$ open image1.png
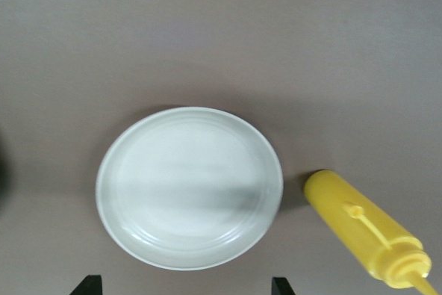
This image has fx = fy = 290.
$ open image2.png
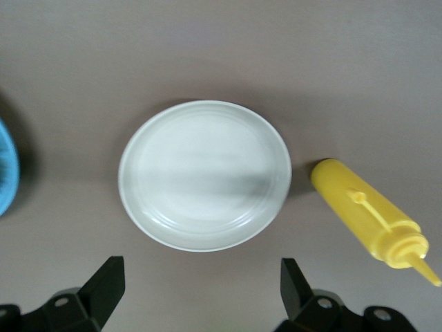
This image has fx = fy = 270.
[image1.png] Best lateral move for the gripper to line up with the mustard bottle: right.
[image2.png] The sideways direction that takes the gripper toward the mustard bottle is right.
